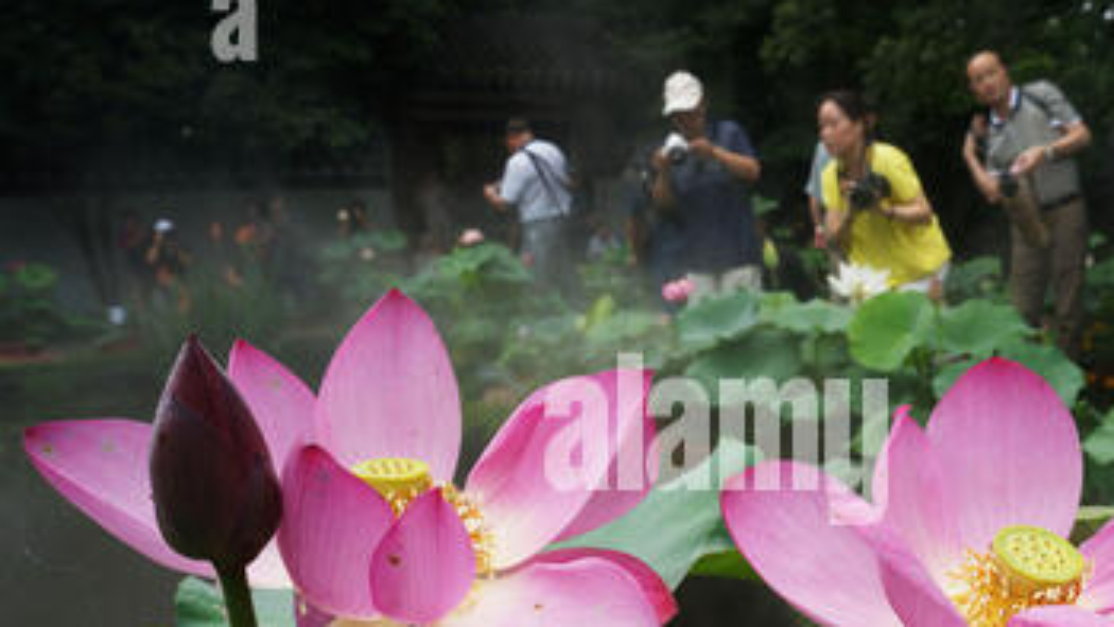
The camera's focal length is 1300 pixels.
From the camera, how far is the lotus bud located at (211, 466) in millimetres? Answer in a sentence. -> The camera's distance to the lotus bud located at (211, 466) comes out to 489mm.
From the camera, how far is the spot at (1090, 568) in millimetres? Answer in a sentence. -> The camera's distance to the spot at (1090, 568) comes out to 651mm.
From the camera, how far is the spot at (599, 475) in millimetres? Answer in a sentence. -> The camera's distance to the spot at (599, 475) comes out to 599mm.
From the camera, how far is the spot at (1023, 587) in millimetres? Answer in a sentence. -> The camera's distance to the spot at (1023, 587) comes out to 622mm.
